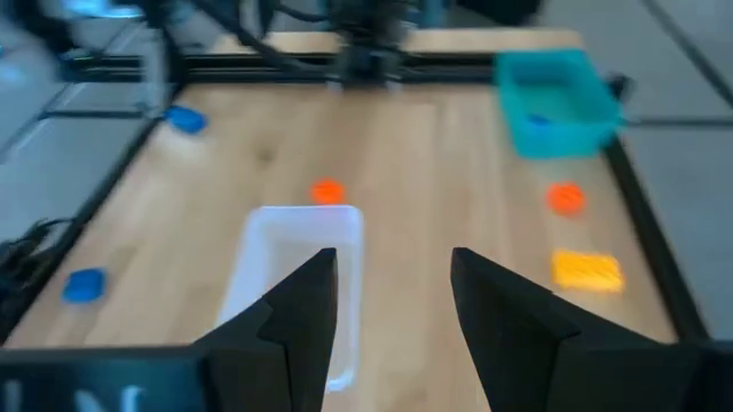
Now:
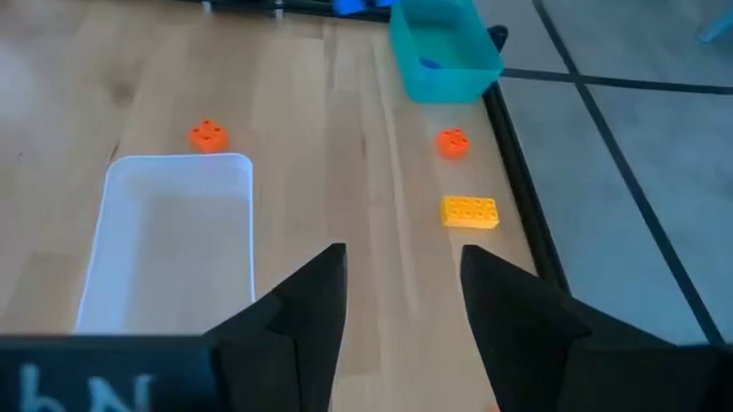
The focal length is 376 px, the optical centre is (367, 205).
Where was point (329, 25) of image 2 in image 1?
[439, 92]
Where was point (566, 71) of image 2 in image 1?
[728, 114]
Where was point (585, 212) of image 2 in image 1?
out of view
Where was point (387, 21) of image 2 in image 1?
[496, 84]
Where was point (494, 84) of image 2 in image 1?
[614, 136]
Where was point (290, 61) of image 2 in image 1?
[402, 125]
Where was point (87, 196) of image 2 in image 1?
[232, 239]
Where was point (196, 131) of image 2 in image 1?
[318, 186]
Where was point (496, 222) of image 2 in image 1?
[620, 284]
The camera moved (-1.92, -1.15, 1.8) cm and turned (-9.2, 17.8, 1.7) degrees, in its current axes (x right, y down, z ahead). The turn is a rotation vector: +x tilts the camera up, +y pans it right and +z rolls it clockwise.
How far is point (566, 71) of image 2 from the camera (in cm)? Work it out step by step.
Match in image 1: (728, 114)
Lens distortion: small
Corrected for the turn = (728, 114) rotated by (9.2, -17.8, -1.7) degrees = (558, 65)
Shift in x = 558 - 566 = -8 px, too small to triangulate
Estimated depth ~ 199.5 cm
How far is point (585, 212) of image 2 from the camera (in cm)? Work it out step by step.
Match in image 1: out of view, so can't triangulate
Estimated depth ~ 153.0 cm
